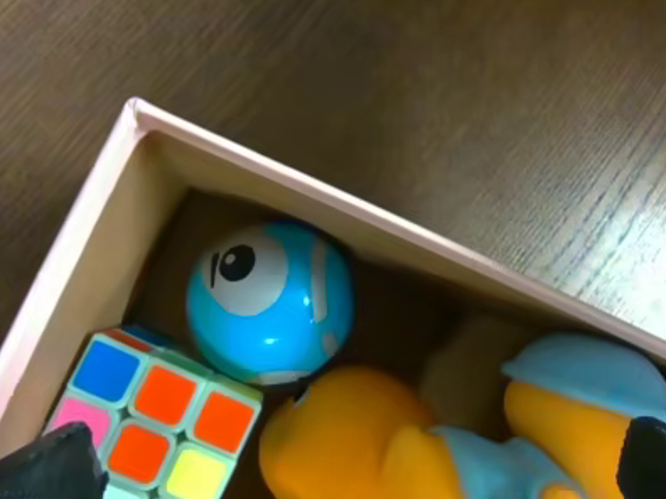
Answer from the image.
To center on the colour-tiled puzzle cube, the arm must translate left.
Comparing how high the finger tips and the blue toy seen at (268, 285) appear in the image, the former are lower.
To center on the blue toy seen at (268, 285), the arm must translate left.
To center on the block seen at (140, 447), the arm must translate left.
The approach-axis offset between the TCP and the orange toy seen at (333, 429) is 6 cm.
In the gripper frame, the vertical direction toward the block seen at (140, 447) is down.
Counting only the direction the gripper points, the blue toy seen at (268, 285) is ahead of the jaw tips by 8 cm.
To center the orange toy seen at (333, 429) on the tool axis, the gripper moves 1 cm left and 6 cm down.
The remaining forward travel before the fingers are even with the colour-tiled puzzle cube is 6 cm.
